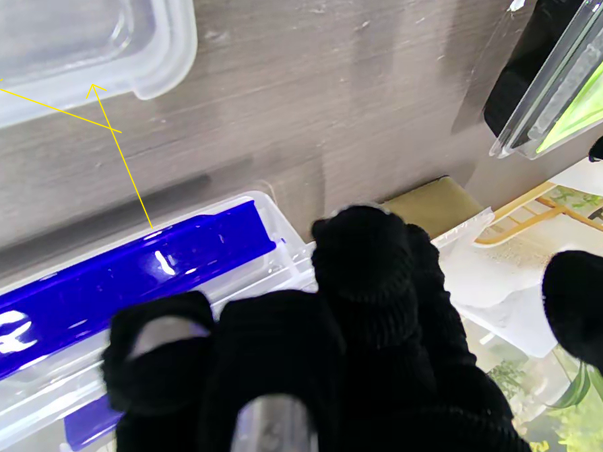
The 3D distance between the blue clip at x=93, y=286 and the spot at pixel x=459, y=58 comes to 23.0 cm.
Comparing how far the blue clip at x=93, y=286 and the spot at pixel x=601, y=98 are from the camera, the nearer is the blue clip at x=93, y=286.
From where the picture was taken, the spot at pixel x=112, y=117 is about 14.4 cm away.
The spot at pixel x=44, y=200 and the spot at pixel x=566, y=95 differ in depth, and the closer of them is the spot at pixel x=44, y=200.
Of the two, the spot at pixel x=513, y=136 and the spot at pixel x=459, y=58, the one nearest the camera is the spot at pixel x=459, y=58.
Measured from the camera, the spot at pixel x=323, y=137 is 21.2 cm away.
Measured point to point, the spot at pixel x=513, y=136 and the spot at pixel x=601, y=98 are 6.8 cm apart.
